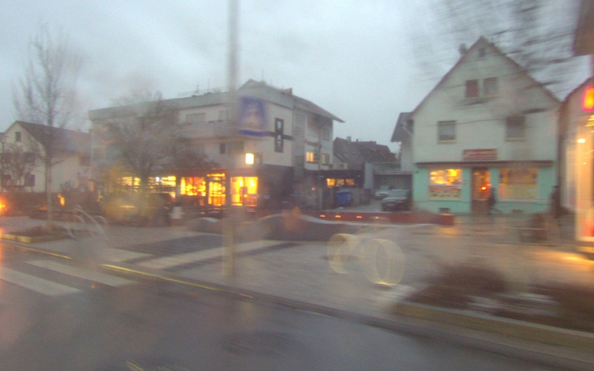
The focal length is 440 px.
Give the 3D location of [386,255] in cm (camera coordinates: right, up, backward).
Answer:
(197, -149, -966)

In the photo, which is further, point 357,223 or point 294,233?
point 357,223

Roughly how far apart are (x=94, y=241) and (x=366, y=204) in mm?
29499

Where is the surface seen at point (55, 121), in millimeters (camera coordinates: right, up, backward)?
(-7757, 2013, -13653)

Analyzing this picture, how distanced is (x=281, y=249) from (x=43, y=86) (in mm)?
9674

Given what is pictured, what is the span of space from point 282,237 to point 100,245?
5.19 meters

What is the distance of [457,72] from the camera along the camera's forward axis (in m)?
5.96

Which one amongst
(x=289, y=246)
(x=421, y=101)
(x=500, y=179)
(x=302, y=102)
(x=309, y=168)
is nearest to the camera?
(x=302, y=102)

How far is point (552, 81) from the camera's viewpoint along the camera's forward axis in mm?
5350

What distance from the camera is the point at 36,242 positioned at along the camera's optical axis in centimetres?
1278

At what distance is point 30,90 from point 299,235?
9874mm

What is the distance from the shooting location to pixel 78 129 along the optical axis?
14.5m

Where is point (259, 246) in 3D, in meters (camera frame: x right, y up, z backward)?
(-0.98, -1.53, -11.20)

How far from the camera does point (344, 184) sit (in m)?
46.6

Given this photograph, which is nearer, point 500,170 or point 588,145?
point 588,145

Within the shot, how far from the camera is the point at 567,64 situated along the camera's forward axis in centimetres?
538

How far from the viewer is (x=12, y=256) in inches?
426

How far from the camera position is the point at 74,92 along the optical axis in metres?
14.4

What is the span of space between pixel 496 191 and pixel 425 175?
449 cm

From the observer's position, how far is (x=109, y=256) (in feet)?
34.3

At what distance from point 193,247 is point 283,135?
4.69 metres

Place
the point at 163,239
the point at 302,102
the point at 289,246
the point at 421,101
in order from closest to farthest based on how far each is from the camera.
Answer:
the point at 302,102, the point at 289,246, the point at 163,239, the point at 421,101

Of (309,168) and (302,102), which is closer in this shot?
(302,102)
